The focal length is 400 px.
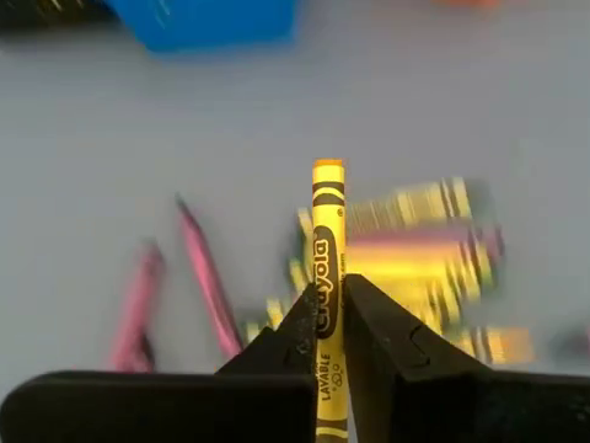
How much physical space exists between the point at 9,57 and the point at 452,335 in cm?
31.5

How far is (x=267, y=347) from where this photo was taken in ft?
0.216

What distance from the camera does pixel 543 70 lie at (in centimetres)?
22.3

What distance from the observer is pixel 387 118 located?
0.708 feet

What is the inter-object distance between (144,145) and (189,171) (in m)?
0.034

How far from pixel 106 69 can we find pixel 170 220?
0.399 ft

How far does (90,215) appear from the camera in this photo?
0.202 m

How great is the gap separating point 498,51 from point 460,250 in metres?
0.130

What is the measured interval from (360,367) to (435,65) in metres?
0.207

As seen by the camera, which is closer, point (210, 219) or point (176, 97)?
point (210, 219)

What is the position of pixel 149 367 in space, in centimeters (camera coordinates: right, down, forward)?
(-6.2, 6.2, 16.4)

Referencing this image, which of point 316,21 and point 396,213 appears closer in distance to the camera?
point 396,213

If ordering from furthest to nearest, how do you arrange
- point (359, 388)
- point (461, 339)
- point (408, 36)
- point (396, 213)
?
point (408, 36)
point (396, 213)
point (461, 339)
point (359, 388)

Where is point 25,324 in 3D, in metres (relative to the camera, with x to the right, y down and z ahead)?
(-0.127, 0.048, 0.179)

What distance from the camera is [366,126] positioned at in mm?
215

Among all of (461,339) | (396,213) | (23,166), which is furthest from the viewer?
(23,166)

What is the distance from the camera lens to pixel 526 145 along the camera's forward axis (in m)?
0.203

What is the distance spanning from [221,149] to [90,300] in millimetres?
100

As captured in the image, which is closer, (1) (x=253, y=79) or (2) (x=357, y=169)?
(2) (x=357, y=169)

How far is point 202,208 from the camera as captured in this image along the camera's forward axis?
0.655 feet

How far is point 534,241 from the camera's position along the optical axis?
7.16 inches

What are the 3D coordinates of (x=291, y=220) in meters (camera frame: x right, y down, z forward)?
(-0.002, 0.000, 0.194)

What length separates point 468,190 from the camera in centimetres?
19.5
